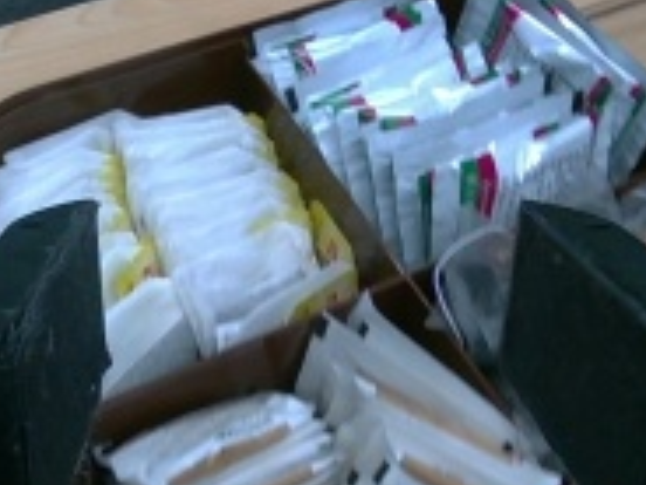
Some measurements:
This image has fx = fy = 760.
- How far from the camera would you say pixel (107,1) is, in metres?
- about 0.416 m
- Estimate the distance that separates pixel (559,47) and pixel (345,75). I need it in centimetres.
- about 8.2 cm
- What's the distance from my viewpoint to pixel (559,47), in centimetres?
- about 30.3 cm
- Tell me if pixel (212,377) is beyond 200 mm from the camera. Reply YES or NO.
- YES
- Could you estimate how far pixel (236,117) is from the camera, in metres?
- about 0.310 m
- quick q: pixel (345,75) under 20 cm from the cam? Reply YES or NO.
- NO
